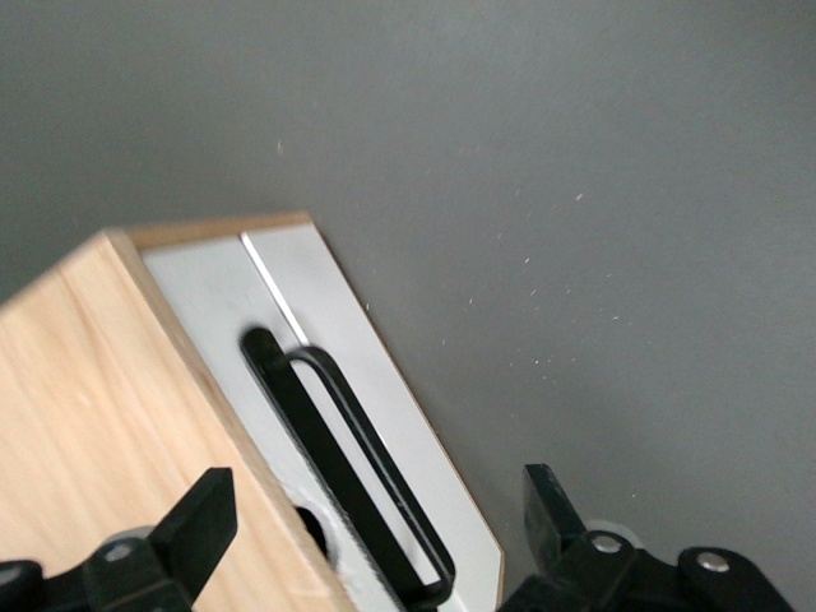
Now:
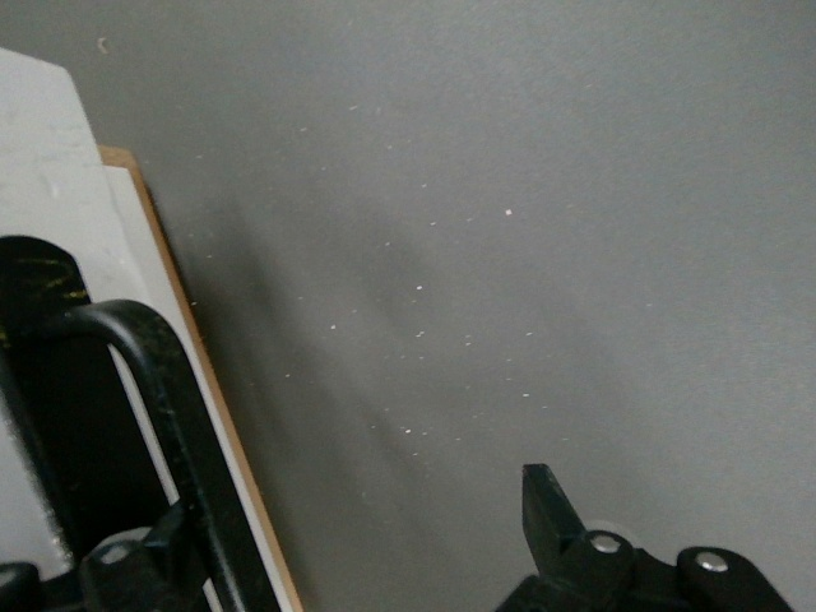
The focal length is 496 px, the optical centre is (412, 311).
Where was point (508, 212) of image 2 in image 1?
[580, 197]
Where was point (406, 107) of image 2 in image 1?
[496, 143]
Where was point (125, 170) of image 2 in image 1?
[310, 225]
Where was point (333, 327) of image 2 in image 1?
[470, 302]
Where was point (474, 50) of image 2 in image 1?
[537, 96]
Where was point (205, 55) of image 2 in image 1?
[351, 137]
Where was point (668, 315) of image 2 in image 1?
[707, 242]
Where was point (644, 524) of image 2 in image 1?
[722, 394]
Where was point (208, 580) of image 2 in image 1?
on the gripper
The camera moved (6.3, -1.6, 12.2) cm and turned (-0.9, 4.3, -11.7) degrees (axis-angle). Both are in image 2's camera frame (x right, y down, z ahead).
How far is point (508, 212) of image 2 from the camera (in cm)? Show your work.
Same point in image 1: (580, 197)
Lens distortion: small
Corrected for the turn = (580, 197) rotated by (0.9, -4.3, 11.7) degrees = (560, 224)
Shift in x = 560 - 508 = 52 px
Pixels from centre = 560 - 412 = 148 px
Depth = (focal length * move right - pixels from centre * move ahead) / shift = (496 * 6.3 - 148 * 12.2) / 52 = (3124.8 - 1805.6) / 52 = 1319.2 / 52 = 25.4 cm
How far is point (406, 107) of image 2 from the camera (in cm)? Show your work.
Same point in image 1: (496, 143)
Lens distortion: small
Corrected for the turn = (496, 143) rotated by (0.9, -4.3, 11.7) degrees = (491, 153)
Shift in x = 491 - 406 = 85 px
Pixels from centre = 491 - 412 = 79 px
Depth = (focal length * move right - pixels from centre * move ahead) / shift = (496 * 6.3 - 79 * 12.2) / 85 = (3124.8 - 963.8) / 85 = 2161 / 85 = 25.4 cm
